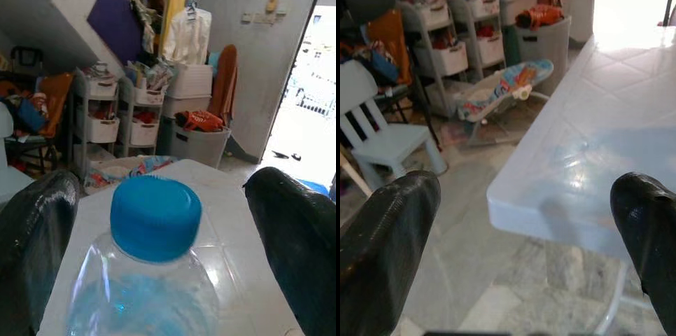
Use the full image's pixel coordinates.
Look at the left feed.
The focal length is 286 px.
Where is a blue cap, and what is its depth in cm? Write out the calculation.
Pixel: (156, 216)
Edges: (111, 210), (198, 228)
Apparent size = √((198 - 111)² + (228 - 210)²) = 89 px
Actual size ≈ 2.6 cm
Distance from the camera = focal length × actual size / apparent size = 286 × 2.6 / 89 = 8.4 cm
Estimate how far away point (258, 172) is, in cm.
9.7
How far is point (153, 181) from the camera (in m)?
0.090
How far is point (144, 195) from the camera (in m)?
0.084
